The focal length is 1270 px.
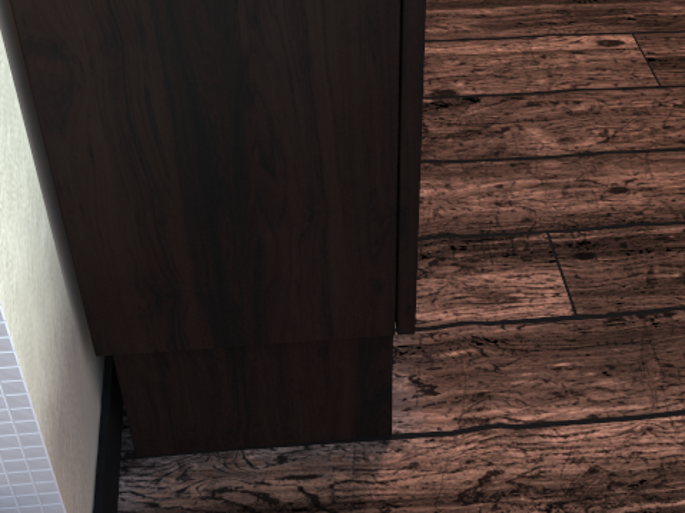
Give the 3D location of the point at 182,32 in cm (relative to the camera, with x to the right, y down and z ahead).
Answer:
(-14, -20, 117)

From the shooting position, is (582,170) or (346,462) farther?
(582,170)

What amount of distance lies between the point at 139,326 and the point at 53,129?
0.93 feet

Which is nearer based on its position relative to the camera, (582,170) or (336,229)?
(336,229)

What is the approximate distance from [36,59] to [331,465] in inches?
26.3

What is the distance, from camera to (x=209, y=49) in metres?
1.18

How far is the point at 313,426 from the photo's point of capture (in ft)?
5.28

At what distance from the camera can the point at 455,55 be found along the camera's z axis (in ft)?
7.87

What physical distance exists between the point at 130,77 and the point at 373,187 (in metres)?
0.27

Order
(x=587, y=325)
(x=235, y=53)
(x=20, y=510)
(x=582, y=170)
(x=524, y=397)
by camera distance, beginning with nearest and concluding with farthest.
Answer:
(x=235, y=53)
(x=20, y=510)
(x=524, y=397)
(x=587, y=325)
(x=582, y=170)

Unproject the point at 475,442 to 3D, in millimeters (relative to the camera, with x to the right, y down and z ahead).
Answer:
(172, 240, 1626)

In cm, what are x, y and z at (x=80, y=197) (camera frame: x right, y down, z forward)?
(-26, -6, 129)

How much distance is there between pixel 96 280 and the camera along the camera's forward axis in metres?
1.37

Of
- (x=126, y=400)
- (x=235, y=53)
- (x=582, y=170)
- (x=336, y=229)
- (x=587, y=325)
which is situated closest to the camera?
(x=235, y=53)

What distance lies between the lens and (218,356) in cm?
150

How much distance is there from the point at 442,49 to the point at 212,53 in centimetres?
129

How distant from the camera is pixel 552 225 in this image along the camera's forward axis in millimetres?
1978

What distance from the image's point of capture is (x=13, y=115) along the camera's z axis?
1.18 metres

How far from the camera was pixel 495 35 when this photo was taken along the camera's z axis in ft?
8.07

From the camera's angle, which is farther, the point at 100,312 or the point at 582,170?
the point at 582,170

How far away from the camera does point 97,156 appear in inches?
49.4

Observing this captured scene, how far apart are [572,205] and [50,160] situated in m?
1.00

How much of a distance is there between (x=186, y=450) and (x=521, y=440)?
16.8 inches
